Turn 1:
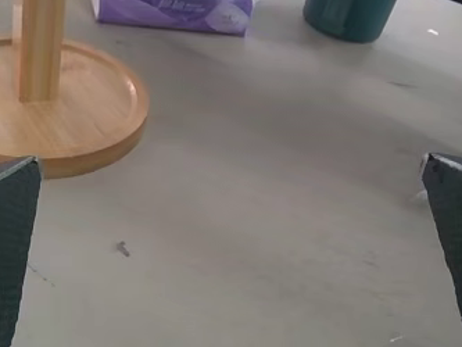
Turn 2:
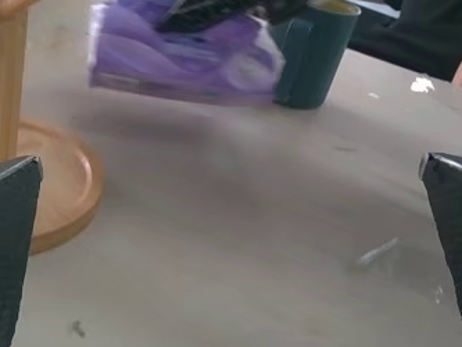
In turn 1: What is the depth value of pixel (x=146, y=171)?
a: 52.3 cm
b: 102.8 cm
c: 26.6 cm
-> c
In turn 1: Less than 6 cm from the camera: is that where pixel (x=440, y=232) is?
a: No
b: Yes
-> a
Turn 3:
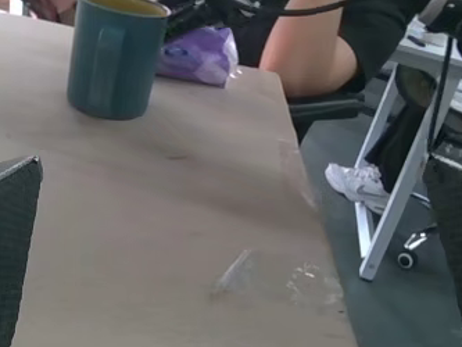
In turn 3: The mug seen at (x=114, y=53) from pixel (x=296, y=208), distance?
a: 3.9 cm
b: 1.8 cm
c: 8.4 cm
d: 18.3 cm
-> d
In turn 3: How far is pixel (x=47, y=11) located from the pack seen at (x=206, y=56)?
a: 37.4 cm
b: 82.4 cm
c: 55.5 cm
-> a
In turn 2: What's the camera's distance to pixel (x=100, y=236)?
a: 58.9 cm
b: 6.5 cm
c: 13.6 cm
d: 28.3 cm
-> d
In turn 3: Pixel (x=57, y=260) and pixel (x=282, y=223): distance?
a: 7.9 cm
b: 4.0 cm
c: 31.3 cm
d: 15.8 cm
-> d
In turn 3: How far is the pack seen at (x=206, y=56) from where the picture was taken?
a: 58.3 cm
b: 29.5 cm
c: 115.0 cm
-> a
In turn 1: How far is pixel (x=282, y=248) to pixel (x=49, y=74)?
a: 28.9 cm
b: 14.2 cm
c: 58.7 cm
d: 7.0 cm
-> b
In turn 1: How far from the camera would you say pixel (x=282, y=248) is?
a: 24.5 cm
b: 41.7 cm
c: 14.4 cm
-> a
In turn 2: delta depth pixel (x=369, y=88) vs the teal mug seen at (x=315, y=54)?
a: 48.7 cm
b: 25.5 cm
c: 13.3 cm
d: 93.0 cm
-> c
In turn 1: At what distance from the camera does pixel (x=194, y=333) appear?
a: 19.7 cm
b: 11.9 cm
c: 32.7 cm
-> a
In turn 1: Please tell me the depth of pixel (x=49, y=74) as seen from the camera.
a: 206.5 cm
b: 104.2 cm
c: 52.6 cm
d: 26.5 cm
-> d
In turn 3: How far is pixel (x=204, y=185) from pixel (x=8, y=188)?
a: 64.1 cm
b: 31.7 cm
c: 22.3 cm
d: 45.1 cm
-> b
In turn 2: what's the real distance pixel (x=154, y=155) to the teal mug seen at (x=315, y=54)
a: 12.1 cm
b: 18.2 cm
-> b
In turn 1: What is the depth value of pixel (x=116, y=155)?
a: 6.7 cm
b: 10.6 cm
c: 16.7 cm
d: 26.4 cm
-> d
